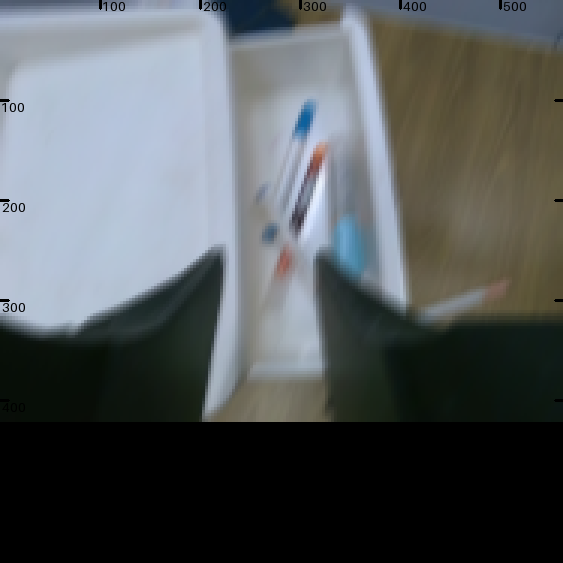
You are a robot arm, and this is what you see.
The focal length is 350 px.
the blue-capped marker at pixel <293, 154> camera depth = 0.299 metres
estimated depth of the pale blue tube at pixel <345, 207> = 0.270 metres
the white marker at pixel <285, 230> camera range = 0.280 metres
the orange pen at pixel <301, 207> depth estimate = 0.284 metres
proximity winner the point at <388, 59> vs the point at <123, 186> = the point at <123, 186>
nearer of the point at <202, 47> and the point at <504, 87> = the point at <202, 47>
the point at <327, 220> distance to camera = 0.283 metres
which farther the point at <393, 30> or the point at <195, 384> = the point at <393, 30>
